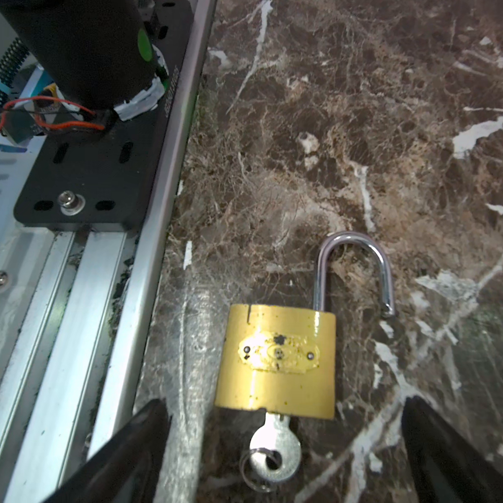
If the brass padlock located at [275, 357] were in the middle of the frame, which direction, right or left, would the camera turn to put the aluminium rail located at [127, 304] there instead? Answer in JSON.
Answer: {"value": "left"}
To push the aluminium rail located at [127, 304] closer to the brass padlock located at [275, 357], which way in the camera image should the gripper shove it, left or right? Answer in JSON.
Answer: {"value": "right"}
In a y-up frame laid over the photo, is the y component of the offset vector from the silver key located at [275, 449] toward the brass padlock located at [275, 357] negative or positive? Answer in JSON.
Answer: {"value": "positive"}
